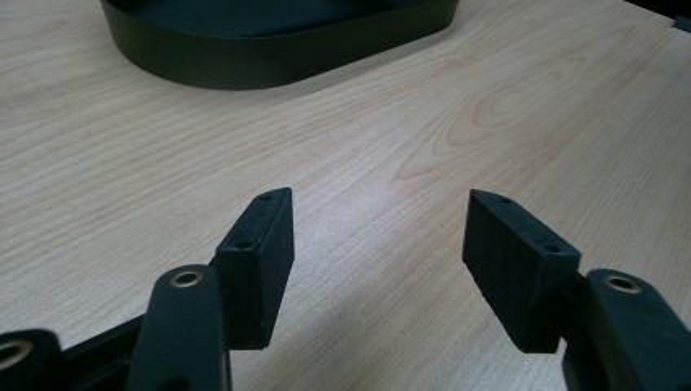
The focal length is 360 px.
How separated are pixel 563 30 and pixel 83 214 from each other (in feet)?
1.354

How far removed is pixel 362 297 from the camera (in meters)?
0.134

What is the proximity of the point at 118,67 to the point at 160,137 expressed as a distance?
0.221ft

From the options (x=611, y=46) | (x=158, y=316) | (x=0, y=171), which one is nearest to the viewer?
(x=158, y=316)

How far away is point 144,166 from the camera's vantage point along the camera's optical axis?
15.9 cm

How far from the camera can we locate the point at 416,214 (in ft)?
0.539

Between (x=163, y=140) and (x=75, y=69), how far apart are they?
80mm

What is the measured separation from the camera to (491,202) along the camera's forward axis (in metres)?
0.081

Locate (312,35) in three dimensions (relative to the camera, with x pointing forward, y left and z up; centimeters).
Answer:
(20.3, 1.9, 9.3)

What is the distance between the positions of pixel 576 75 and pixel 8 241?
0.361m

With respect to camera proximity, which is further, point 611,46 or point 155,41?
point 611,46

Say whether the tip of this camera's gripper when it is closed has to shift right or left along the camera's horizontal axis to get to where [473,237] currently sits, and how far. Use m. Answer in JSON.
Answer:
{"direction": "right", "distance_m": 0.021}

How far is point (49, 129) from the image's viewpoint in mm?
165

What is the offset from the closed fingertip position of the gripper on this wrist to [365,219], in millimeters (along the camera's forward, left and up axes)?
(45, 1, -3)

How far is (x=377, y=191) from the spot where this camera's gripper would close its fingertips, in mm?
58

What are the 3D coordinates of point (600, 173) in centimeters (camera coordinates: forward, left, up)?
(20.4, -14.8, 1.3)

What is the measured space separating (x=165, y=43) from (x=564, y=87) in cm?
27.2

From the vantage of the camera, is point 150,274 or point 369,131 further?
point 369,131

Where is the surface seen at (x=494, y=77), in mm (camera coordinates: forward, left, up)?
(260, -110, 88)

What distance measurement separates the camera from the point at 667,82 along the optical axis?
0.975ft

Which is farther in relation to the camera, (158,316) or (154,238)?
(154,238)

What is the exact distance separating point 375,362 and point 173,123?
5.85 inches

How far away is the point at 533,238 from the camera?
0.068 meters

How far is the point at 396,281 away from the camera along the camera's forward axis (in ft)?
0.462

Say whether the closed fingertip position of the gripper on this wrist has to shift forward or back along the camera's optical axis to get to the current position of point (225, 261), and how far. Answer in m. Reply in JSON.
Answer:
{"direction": "back", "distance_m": 0.042}

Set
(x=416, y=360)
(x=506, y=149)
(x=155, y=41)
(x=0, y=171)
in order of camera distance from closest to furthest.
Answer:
(x=416, y=360), (x=0, y=171), (x=155, y=41), (x=506, y=149)

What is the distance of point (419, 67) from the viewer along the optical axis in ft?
0.827
